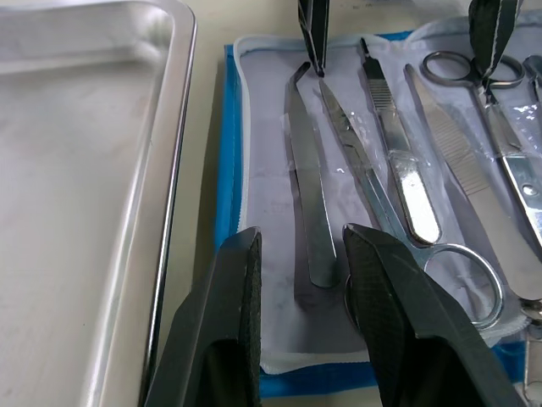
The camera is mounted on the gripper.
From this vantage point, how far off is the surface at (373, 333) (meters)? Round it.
Around 0.07 m.
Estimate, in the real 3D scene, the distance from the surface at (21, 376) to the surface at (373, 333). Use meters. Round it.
Around 0.11 m.
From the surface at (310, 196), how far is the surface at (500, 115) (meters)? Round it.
Around 0.09 m.
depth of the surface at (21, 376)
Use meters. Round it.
Around 0.10 m.
